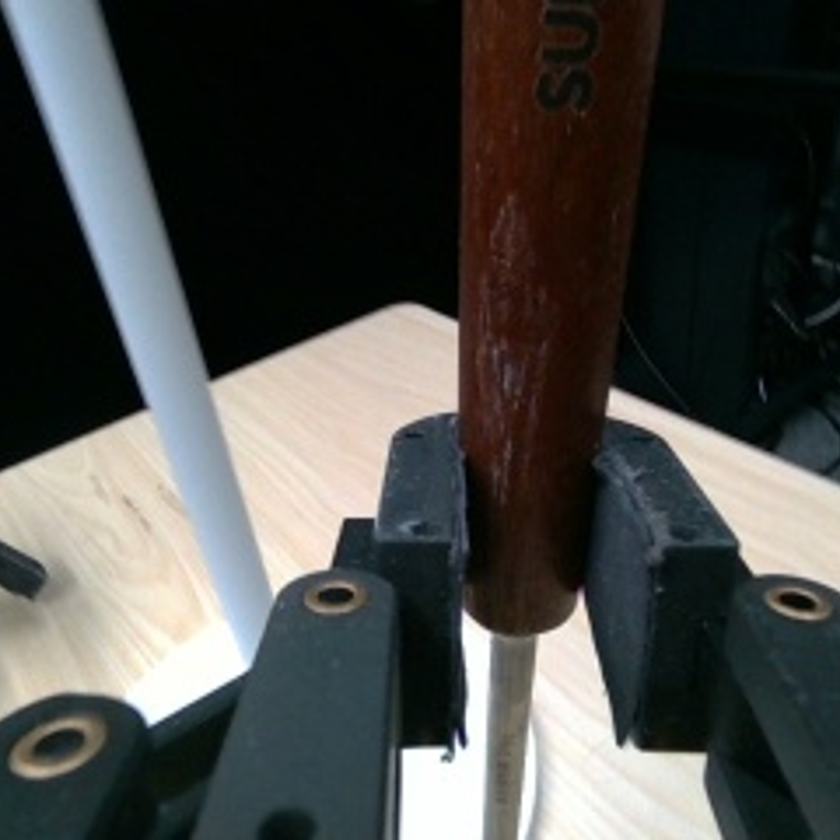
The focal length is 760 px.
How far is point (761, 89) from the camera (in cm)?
102.9
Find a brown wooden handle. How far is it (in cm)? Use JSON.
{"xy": [558, 54], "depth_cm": 6.6}
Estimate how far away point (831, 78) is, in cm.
94.5
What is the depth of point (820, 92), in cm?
96.0
